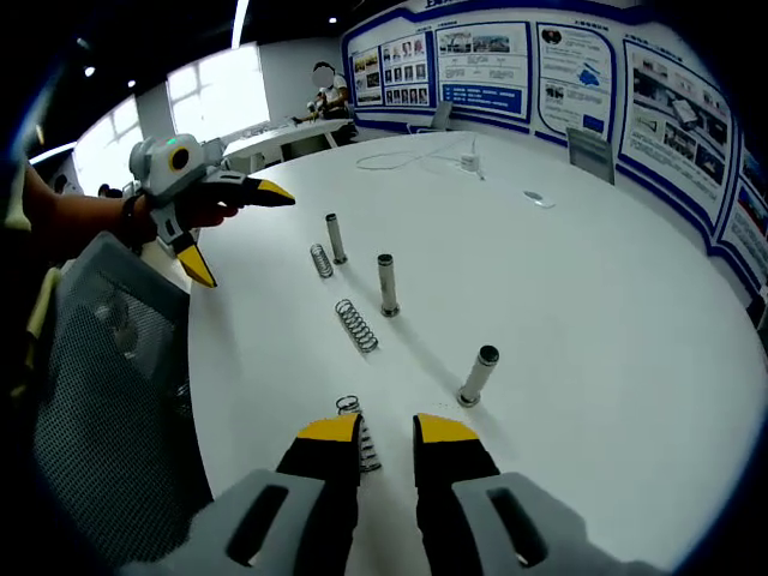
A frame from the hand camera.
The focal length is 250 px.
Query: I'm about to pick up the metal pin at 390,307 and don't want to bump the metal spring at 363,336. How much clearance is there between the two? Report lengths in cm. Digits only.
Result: 1.8
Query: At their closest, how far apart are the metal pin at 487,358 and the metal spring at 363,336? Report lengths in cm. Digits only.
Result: 7.3
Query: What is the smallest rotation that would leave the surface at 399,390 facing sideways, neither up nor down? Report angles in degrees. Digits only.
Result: 90
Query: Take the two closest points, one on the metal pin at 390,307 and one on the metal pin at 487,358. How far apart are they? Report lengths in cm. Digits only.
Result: 8.8
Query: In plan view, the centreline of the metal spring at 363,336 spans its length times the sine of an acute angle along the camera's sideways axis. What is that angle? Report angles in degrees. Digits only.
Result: 26
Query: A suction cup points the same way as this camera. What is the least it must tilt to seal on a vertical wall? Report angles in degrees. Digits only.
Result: 43
